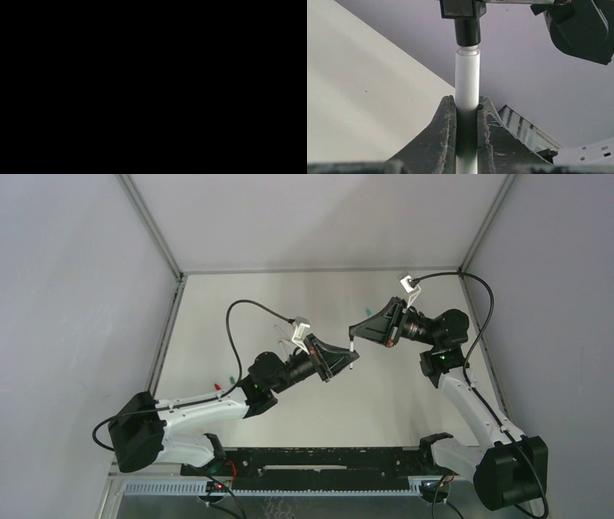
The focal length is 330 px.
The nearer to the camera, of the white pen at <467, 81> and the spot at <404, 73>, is the white pen at <467, 81>.
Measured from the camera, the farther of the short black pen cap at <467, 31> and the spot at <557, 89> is the spot at <557, 89>.
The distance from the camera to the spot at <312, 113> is 46.9 centimetres.
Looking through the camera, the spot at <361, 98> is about 53.7 centimetres away.
